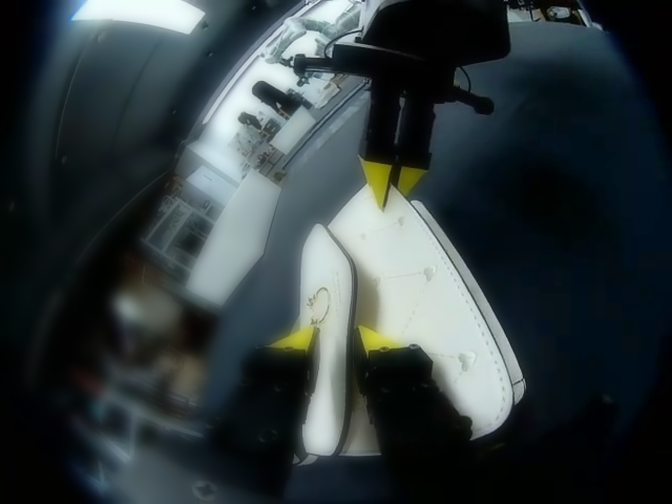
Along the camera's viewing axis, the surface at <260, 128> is 4.60 m out.
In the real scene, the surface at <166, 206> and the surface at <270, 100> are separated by 2.97 m, point to point.
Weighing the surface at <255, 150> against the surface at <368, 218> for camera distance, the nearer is the surface at <368, 218>.
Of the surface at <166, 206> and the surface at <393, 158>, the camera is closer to the surface at <393, 158>.
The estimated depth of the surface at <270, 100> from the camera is 3.69 m.
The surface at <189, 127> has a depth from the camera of 4.07 m.
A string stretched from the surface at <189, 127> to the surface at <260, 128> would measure 1.95 m.
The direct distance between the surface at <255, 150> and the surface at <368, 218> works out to 5.79 m.
